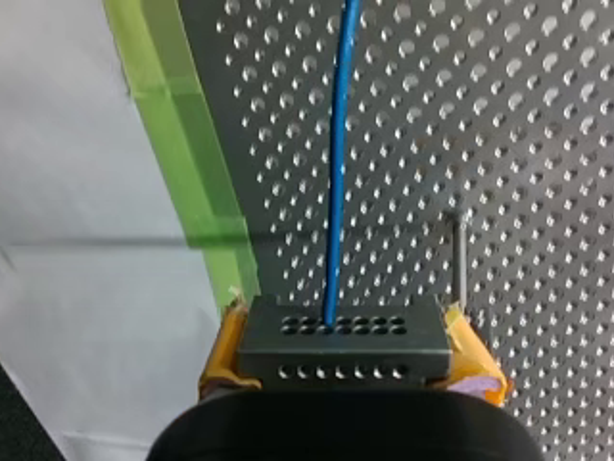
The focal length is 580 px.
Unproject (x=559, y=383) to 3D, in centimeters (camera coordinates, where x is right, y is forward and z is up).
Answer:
(19.3, 43.1, -11.6)

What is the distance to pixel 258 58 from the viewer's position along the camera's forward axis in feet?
1.202

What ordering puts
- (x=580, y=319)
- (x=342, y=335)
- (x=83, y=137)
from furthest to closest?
1. (x=83, y=137)
2. (x=580, y=319)
3. (x=342, y=335)

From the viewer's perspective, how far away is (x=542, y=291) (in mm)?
395

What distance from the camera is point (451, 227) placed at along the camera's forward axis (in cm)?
38.8

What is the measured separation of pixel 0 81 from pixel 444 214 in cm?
32.3

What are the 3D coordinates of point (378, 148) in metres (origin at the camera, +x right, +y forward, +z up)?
(0.047, 0.374, 0.053)

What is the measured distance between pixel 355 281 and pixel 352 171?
89 millimetres

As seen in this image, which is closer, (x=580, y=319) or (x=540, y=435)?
(x=580, y=319)

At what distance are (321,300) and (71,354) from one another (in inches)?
10.37

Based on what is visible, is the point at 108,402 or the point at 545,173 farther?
the point at 108,402

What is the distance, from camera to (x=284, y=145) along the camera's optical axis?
1.283 ft

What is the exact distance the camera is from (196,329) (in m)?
0.487

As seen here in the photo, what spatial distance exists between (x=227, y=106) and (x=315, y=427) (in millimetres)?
332

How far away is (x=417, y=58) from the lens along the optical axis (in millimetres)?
343

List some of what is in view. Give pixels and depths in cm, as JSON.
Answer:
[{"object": "connector", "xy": [344, 333], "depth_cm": 11.8}]

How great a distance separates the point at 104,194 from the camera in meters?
0.445

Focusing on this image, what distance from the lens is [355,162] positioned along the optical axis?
15.04 inches
